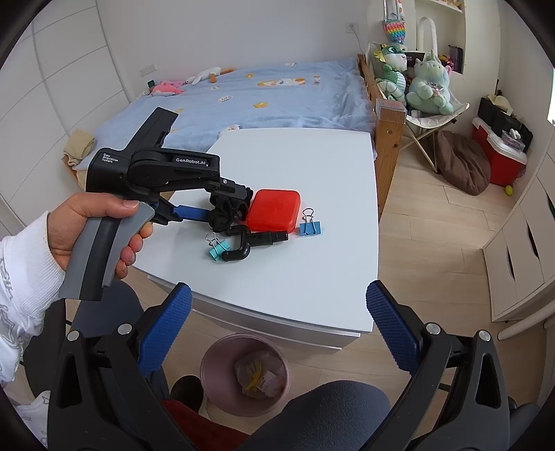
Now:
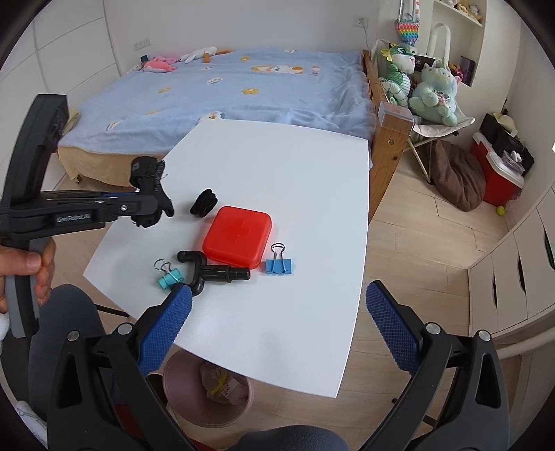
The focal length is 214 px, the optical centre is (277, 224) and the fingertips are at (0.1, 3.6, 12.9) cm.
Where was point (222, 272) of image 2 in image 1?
[265, 237]
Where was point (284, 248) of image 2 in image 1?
[313, 212]
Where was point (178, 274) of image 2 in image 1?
[226, 244]
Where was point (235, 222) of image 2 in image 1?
[271, 199]
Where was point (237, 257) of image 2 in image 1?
[276, 224]
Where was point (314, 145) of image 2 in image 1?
[325, 142]
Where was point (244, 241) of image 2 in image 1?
[281, 212]
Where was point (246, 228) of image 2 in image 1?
[281, 202]
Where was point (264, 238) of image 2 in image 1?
[296, 209]
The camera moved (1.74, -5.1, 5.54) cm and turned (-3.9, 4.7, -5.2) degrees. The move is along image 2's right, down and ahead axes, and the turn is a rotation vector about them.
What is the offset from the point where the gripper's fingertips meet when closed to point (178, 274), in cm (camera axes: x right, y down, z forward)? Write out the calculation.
Match in image 1: (226, 244)
Lens distortion: too large to triangulate
Depth by eye: about 20.2 cm
Right of the camera: about -10.3 cm
Down from the camera: about 5.2 cm
Offset = (right, down, depth) - fingertips = (-10.3, 5.2, 20.2) - (0.1, 3.6, 12.9) = (-10.4, 1.6, 7.3) cm
Between the fingers? no
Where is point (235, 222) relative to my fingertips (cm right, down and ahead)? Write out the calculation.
Match in image 1: (271, 199)
Lens distortion: small
Corrected for the turn = (271, 199) rotated by (3.9, -4.7, 5.2) degrees = (256, 183)
Parallax in y = 183 - 222 = -39 px
Pixels from centre = 183 - 224 = -41 px
Depth = (focal length * move down - pixels from centre * move ahead) / parallax = (214 * (-5.1) - (-41) * 5.54) / (-39) = (-1091.4 - (-227.14)) / (-39) = -864.26 / (-39) = 22.2 cm
Right of the camera = (x - centre x) * depth / focal length = (235 - 277) * 22.2 / 214 = -4.4 cm
Down from the camera = (y - centre y) * depth / focal length = (222 - 224) * 22.2 / 214 = -0.2 cm
Offset = (right, down, depth) - fingertips = (-4.4, -0.2, 22.2) - (0.1, 3.6, 12.9) = (-4.5, -3.8, 9.3) cm
Between the fingers? no
